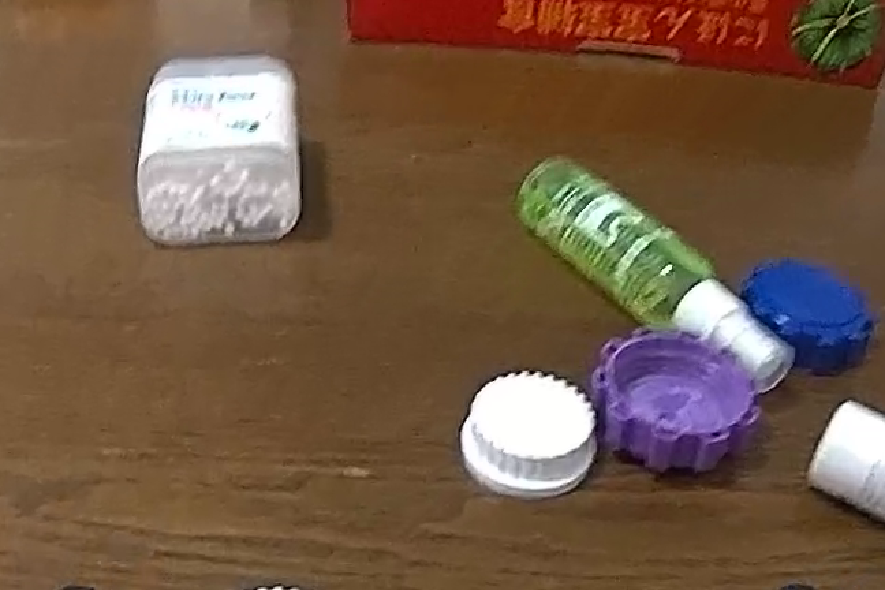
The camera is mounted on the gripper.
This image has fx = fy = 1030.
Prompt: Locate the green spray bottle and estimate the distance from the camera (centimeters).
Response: <617, 242>, 37.1 cm

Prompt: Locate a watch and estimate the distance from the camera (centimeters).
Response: No watch in view.

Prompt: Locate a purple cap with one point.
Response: <675, 399>

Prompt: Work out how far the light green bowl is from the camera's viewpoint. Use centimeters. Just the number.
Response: Not in frame.

